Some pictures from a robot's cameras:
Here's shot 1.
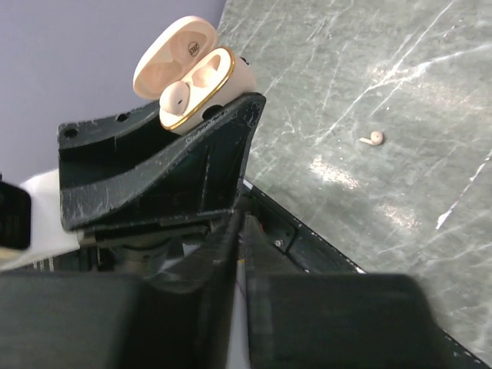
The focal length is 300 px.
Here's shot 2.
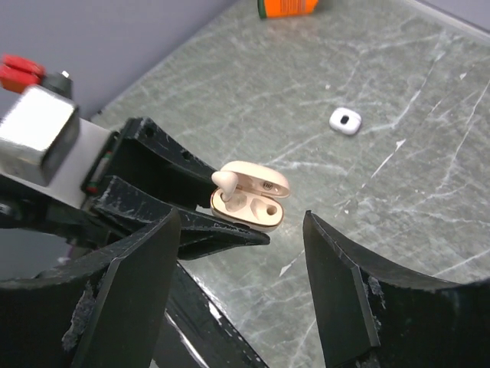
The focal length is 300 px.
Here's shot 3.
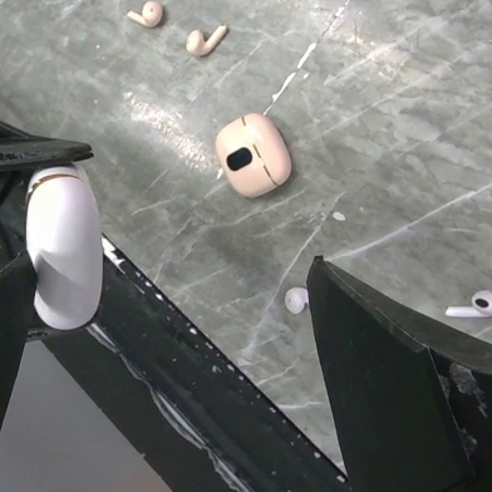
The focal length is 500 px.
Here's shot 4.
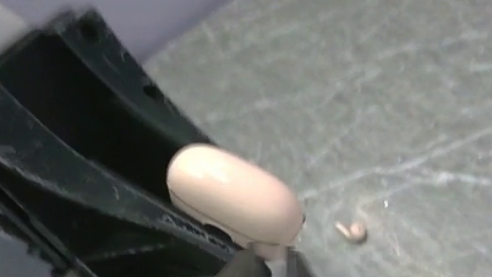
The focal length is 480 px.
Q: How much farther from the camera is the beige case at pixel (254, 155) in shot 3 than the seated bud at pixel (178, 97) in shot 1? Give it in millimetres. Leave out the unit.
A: 172
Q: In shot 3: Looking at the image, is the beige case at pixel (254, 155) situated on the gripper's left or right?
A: right
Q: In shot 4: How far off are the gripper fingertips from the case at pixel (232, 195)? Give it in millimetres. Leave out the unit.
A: 31
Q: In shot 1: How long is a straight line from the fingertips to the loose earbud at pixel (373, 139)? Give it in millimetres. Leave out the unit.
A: 307
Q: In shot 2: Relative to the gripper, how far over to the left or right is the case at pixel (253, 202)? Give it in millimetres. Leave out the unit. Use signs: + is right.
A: +7
